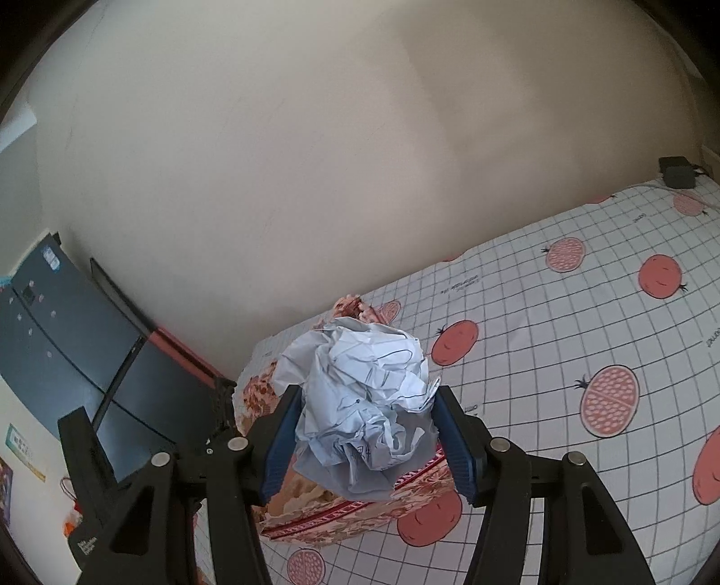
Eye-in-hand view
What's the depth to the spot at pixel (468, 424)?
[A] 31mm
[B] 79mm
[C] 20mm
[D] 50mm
[B] 79mm
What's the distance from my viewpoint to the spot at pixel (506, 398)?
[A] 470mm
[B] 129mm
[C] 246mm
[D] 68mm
[C] 246mm
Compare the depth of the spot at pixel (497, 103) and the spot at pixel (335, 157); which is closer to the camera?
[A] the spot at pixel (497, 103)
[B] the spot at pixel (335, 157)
[A] the spot at pixel (497, 103)
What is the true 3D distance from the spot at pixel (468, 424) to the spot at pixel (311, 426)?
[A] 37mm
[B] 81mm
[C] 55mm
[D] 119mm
[C] 55mm
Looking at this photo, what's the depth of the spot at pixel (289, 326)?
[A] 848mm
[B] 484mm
[A] 848mm
